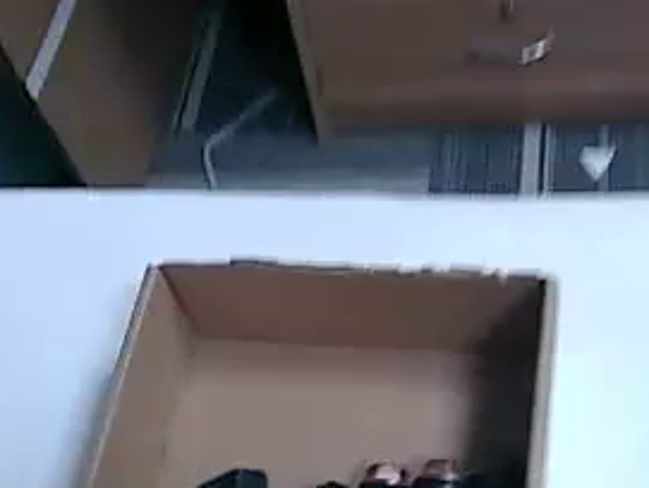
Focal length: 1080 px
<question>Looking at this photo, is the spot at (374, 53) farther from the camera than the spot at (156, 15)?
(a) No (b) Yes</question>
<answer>a</answer>
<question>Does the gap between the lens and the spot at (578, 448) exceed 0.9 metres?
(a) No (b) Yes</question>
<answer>a</answer>
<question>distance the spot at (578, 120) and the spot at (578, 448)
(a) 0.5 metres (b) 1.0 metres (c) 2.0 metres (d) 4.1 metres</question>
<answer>b</answer>
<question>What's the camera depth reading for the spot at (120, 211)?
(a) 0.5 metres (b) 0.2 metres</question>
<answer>a</answer>
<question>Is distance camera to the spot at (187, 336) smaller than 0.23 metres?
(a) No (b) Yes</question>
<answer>a</answer>
